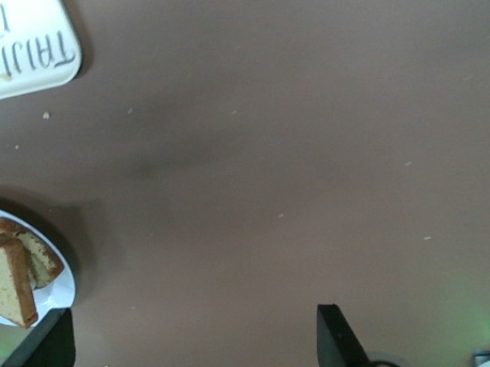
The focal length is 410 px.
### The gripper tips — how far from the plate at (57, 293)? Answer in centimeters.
44.7cm.

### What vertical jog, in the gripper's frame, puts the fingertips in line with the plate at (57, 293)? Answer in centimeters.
Down 15.8cm.

